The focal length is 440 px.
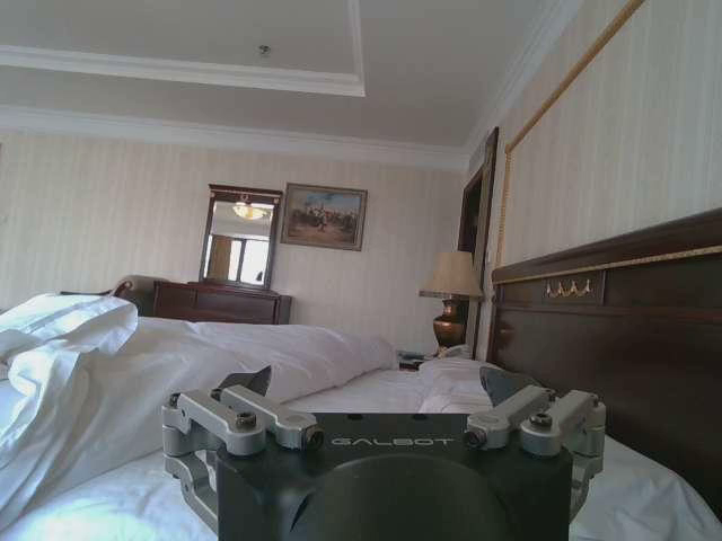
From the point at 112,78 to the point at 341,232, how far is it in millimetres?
2285

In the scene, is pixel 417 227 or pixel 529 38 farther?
pixel 417 227

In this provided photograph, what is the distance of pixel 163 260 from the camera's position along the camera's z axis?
4.32m

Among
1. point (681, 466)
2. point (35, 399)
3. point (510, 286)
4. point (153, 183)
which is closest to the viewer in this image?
point (35, 399)

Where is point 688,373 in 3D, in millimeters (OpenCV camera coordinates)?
(680, 205, 901)

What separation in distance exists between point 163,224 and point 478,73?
318.7 cm

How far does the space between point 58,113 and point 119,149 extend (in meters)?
0.73

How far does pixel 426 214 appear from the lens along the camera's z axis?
4.23m

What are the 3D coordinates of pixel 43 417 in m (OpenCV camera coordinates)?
(-0.504, 0.232, 0.704)

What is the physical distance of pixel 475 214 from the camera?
400.0cm

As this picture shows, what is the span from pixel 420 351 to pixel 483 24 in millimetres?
2737

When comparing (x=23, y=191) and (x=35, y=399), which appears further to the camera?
(x=23, y=191)

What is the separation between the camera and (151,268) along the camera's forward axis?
14.161 ft

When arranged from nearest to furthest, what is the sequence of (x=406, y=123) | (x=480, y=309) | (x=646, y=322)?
(x=646, y=322)
(x=480, y=309)
(x=406, y=123)

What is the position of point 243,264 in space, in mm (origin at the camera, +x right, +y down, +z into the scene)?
(-1096, -92, 4259)

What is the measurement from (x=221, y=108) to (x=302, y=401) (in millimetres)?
3273

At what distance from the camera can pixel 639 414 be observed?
105.1 cm

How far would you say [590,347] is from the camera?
1.33 meters

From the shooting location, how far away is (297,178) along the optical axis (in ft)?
14.14

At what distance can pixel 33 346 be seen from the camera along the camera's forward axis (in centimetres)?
84.9

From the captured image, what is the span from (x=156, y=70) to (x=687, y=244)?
3.68 meters

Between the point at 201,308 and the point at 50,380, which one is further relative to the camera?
the point at 201,308

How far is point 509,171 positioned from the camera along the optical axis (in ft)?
8.76
